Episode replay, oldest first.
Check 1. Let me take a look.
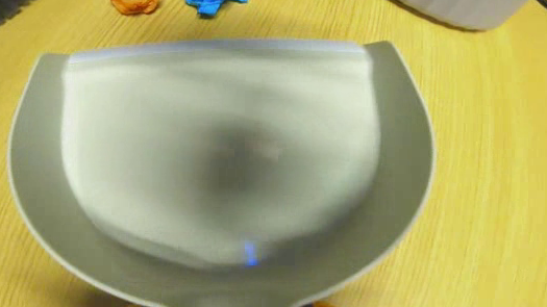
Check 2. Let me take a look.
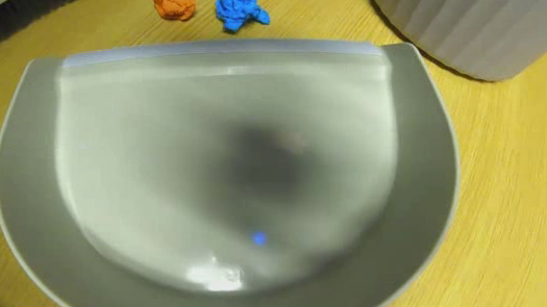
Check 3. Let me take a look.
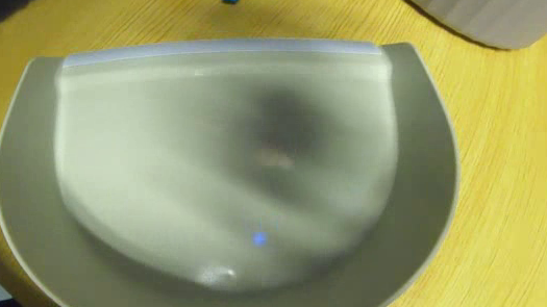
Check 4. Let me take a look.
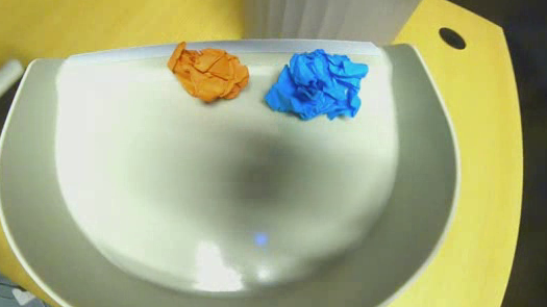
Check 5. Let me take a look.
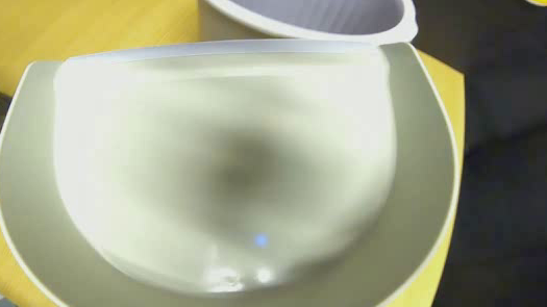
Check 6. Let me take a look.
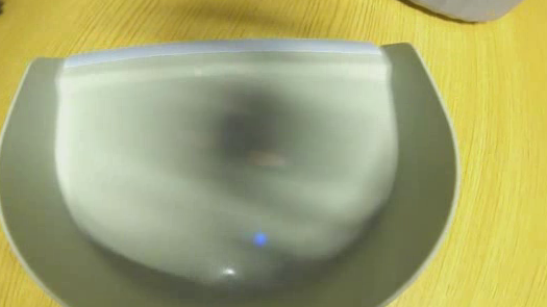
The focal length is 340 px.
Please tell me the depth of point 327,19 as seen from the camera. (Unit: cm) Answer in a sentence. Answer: The image puts point 327,19 at a depth of 21.3 cm.
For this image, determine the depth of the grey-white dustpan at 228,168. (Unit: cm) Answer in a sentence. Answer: The grey-white dustpan at 228,168 has a depth from the camera of 16.5 cm.
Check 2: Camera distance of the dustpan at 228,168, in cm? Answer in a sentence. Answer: The range from the camera to the dustpan at 228,168 is 16.6 cm.
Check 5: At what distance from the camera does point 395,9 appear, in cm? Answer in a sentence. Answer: Along the camera's viewing axis, point 395,9 is 33.0 cm out.
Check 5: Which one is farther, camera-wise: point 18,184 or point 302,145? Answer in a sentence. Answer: Between point 18,184 and point 302,145, the one lying at greater depth is point 302,145.
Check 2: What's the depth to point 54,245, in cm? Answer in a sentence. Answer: From the lens, point 54,245 is about 12.1 cm away.
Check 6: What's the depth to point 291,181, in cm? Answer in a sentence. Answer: Measured from the camera, point 291,181 is 16.7 cm away.
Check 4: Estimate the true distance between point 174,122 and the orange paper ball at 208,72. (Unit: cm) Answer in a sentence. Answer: From point 174,122 to the orange paper ball at 208,72 it is 3.6 cm.
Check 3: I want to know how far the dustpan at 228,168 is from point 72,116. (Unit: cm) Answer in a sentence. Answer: A straight line from the dustpan at 228,168 to point 72,116 would be 9.5 cm long.
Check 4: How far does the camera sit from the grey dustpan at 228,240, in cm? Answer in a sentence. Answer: The depth of the grey dustpan at 228,240 is 15.8 cm.
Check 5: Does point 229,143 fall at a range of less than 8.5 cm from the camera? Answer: no
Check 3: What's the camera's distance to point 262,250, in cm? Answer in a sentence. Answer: Point 262,250 lies at roughly 15.9 cm from the camera.
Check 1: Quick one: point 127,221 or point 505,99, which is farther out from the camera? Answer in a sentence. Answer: Comparing point 505,99 with point 127,221, the object at greater depth is point 505,99.
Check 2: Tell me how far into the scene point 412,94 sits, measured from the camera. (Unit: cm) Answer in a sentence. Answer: In camera coordinates, point 412,94 has a depth of 17.2 cm.
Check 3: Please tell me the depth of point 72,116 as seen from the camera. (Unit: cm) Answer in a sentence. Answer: Point 72,116 is at a depth of 16.1 cm.
